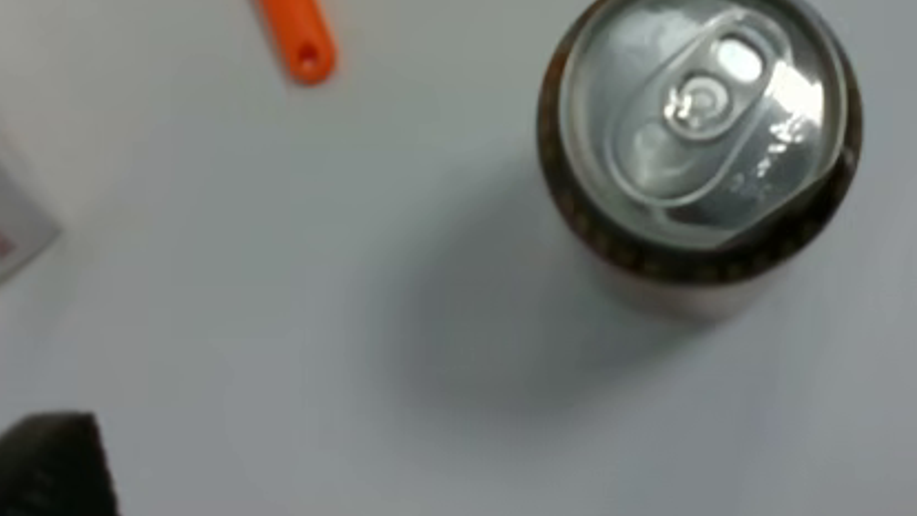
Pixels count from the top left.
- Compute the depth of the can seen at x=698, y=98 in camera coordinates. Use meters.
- ~0.250 m
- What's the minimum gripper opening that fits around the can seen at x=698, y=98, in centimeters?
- ~6.1 cm
